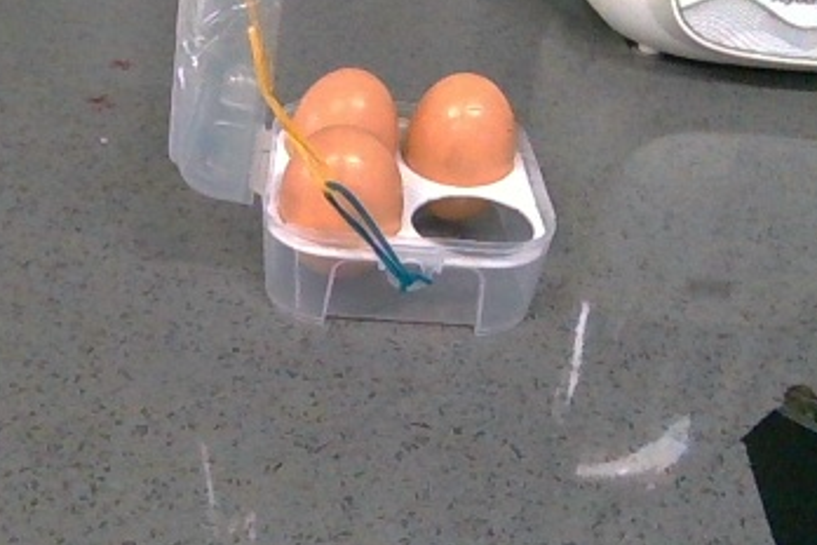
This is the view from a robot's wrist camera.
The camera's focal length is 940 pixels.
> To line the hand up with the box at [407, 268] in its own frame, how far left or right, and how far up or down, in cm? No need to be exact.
3 right; 9 down
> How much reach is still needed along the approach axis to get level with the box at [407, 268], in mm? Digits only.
178
